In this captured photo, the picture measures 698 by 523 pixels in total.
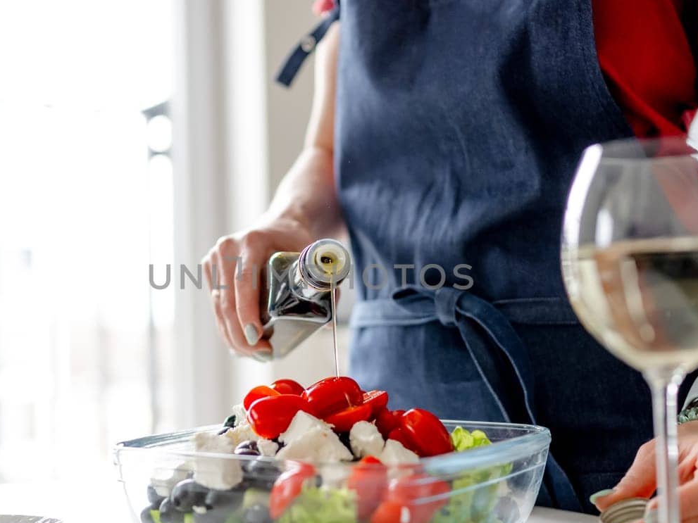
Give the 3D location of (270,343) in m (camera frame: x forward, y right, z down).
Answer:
(0.96, -0.09, 0.09)

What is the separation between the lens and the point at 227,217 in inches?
91.5

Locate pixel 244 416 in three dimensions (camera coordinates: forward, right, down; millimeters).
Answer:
(682, -82, 122)

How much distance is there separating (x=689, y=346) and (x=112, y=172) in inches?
85.4

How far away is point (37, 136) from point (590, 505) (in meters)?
1.90

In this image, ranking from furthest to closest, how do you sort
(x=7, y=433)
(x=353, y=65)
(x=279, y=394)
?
(x=7, y=433)
(x=353, y=65)
(x=279, y=394)

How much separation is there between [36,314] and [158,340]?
1.31ft

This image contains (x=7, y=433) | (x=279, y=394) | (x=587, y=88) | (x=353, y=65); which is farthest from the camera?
(x=7, y=433)

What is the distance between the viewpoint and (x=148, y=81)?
2.42 m

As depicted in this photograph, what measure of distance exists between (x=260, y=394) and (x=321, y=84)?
2.54 ft

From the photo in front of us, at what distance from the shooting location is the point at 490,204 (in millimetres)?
1033

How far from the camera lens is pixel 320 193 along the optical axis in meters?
1.24

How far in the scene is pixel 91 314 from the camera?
2.38m

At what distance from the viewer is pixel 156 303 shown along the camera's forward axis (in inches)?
101

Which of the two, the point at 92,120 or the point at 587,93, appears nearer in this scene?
the point at 587,93

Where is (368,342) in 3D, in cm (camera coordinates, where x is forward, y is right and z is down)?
(113, 3, 11)

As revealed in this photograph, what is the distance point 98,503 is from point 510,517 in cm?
41

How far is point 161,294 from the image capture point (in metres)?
2.52

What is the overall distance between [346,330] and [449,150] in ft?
3.78

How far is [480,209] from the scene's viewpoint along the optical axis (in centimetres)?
104

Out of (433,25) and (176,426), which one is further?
(176,426)

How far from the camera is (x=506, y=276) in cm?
102

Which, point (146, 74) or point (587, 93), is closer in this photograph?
point (587, 93)
